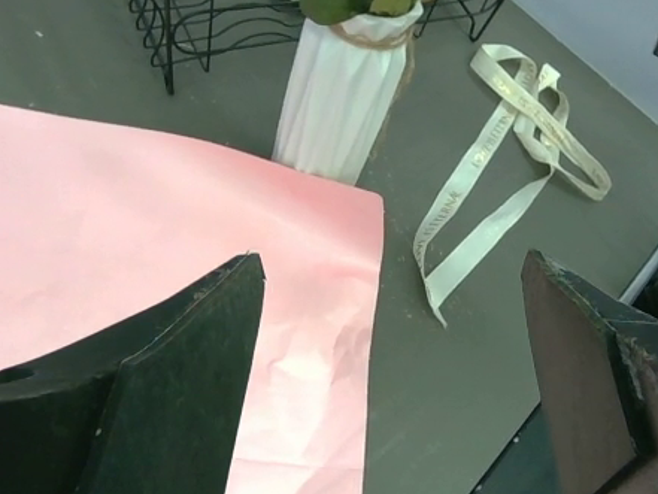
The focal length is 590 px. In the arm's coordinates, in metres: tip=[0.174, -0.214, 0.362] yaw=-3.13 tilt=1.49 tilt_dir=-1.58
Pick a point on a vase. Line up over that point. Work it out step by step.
Vase: pixel (351, 64)
Spot straight below the gripper: (265, 479)
Error right in the picture ≈ 0.011 m
Error up in the picture ≈ 0.225 m
Picture right, in the arm's axes = (cos(yaw), sin(yaw)) = (cos(-3.13), sin(-3.13)) = (-1.000, -0.012)
Picture up, in the arm's axes = (-sin(yaw), cos(yaw)) = (0.012, -1.000)
Move = error right × picture right + error up × picture up = 0.011 × (-1.000, -0.012) + 0.225 × (0.012, -1.000) = (-0.008, -0.225) m
New position = tip + move = (0.174, -0.214) + (-0.008, -0.225) = (0.166, -0.439) m
Length of the move = √((-0.008)² + (-0.225)²) = 0.225 m
Lined up already (within 0.02 m)? 0.225 ≥ 0.02, so no
